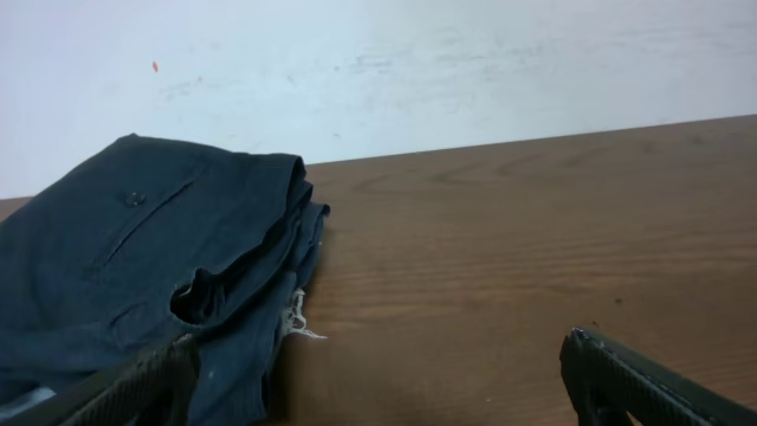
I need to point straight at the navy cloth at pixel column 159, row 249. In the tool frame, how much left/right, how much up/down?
Left 16.3 cm, down 7.5 cm

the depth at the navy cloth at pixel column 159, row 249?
28.0 cm

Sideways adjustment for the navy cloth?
Left 16.3 cm

